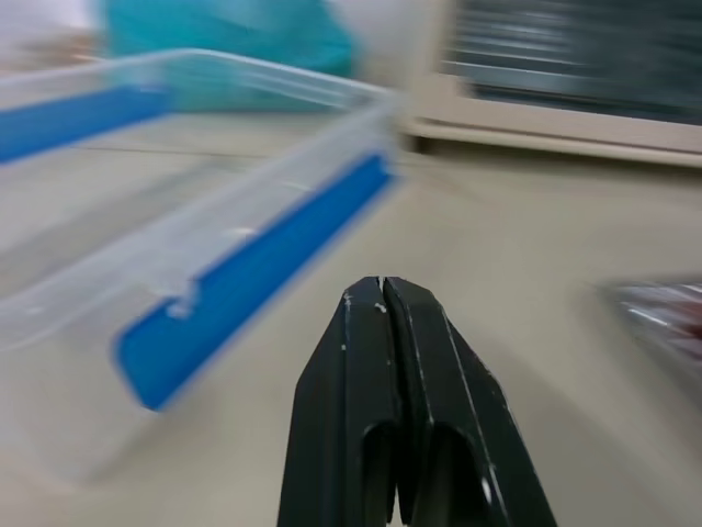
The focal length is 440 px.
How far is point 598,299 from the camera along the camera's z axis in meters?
0.206

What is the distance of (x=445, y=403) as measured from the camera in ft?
0.197

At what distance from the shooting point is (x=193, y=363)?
0.152 meters

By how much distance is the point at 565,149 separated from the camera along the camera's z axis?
298 millimetres

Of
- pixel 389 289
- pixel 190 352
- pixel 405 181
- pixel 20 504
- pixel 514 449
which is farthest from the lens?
pixel 405 181

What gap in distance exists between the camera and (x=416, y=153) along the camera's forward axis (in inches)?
13.08

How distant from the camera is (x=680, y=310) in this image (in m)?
0.202

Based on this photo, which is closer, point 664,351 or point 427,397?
point 427,397

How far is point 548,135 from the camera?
0.296 m

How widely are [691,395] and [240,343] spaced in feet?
0.575

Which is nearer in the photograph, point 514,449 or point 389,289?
point 514,449

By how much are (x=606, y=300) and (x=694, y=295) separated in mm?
50

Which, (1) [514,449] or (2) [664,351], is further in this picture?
(2) [664,351]

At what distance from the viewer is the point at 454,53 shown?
298mm

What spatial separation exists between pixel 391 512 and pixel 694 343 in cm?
19.3

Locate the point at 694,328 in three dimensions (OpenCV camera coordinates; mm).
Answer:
(158, 29, 192)

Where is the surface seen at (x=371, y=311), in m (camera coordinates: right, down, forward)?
(0.004, 0.008, 0.076)

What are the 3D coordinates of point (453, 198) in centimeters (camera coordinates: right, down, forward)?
(6.9, -4.4, 28.2)

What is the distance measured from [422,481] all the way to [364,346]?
0.069 feet

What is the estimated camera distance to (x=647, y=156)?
0.973ft

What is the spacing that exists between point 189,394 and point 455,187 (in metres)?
0.220

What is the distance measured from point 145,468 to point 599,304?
199mm

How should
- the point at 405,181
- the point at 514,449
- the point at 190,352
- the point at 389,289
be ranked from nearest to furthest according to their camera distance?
the point at 514,449 < the point at 389,289 < the point at 190,352 < the point at 405,181
